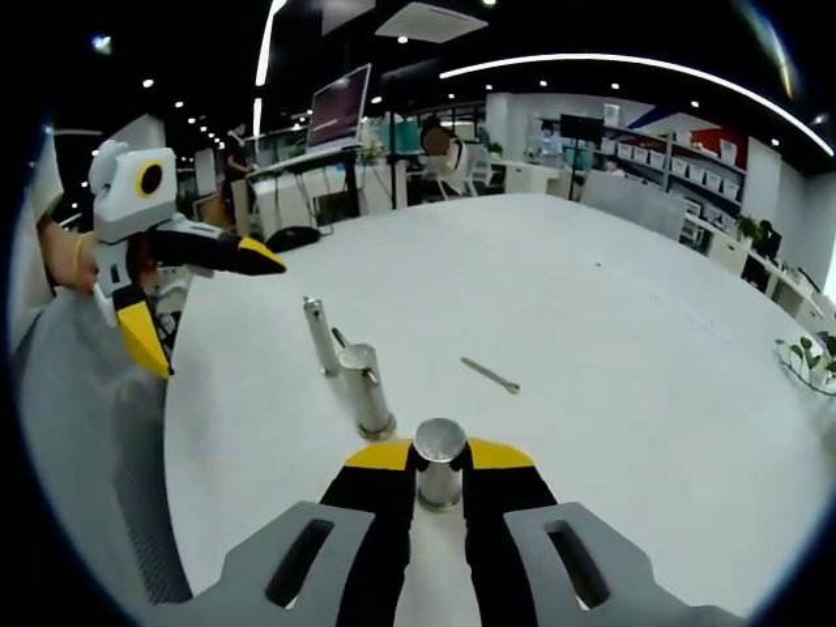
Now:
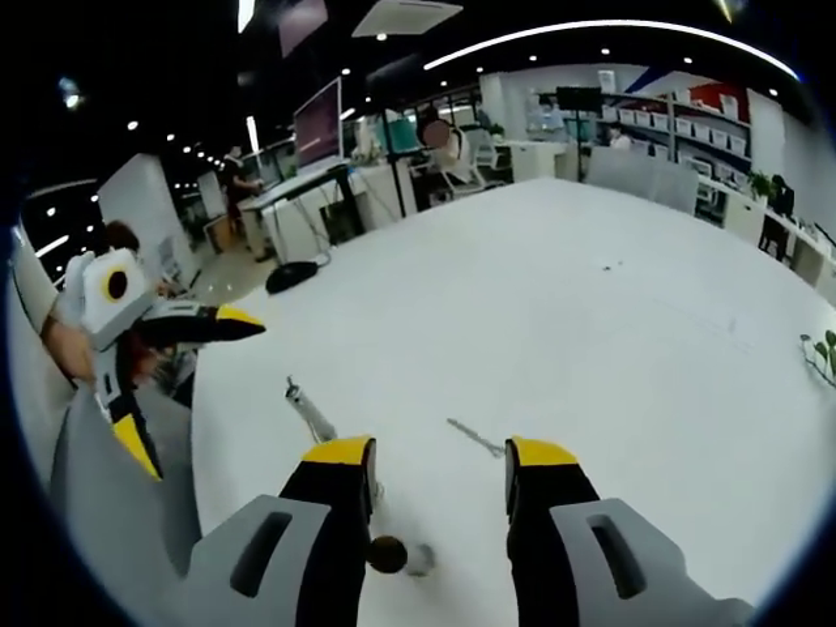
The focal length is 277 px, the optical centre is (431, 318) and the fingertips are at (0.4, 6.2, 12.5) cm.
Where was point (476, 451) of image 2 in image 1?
[491, 386]
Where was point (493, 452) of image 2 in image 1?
[508, 389]
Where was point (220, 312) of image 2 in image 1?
[243, 242]
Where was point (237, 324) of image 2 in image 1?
[258, 258]
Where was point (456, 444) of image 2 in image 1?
[471, 380]
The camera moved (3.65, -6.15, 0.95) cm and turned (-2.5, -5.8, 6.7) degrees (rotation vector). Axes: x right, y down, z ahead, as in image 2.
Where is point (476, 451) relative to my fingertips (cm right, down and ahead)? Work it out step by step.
Match in image 1: (491, 386)
Lens distortion: too large to triangulate
Depth ≈ 18.5 cm
Right of the camera ≈ 3.3 cm
Down from the camera ≈ 9.7 cm
Offset = (right, down, depth) − fingertips = (3.3, 9.7, 18.5) − (0.4, 6.2, 12.5) = (2.9, 3.5, 6.0) cm
Would the fingertips close on that exact spot? no
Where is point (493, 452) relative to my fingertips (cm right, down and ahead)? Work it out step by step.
Match in image 1: (508, 389)
Lens distortion: too large to triangulate
Depth ≈ 18.1 cm
Right of the camera ≈ 4.4 cm
Down from the camera ≈ 9.7 cm
Offset = (right, down, depth) − fingertips = (4.4, 9.7, 18.1) − (0.4, 6.2, 12.5) = (4.0, 3.5, 5.6) cm
Would the fingertips close on that exact spot? no
